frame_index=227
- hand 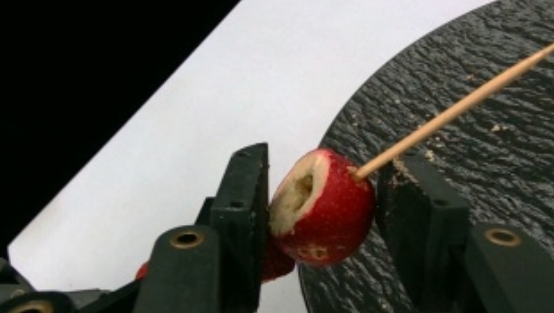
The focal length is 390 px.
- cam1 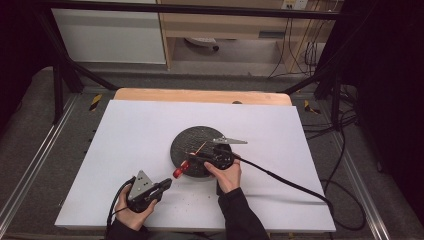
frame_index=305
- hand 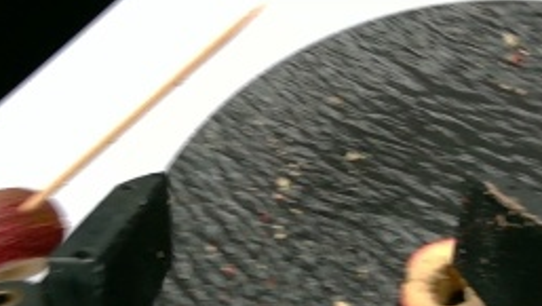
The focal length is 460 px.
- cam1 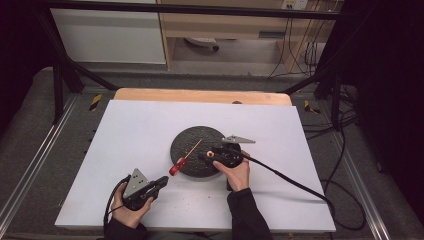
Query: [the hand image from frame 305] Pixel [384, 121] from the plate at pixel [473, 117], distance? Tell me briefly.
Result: Best guess: 34 mm.
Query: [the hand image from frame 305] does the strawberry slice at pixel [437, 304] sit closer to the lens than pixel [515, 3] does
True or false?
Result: True
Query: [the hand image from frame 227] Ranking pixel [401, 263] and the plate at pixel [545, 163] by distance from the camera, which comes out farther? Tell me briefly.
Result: Farther: the plate at pixel [545, 163]
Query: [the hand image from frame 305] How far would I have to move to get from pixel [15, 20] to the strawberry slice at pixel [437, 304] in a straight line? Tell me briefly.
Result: About 772 mm, straight-line.
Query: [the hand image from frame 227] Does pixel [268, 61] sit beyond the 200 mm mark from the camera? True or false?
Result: True
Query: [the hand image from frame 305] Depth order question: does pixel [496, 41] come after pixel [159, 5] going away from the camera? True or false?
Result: False
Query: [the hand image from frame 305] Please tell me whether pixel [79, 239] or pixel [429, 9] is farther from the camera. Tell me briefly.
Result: The more distant is pixel [429, 9].
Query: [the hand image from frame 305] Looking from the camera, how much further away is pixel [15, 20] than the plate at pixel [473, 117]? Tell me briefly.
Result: That's about 543 mm.
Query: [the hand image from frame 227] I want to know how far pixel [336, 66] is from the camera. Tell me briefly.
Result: Roughly 283 mm from the viewpoint.
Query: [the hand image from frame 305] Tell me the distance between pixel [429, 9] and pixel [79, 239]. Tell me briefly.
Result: I'd say 183 mm.
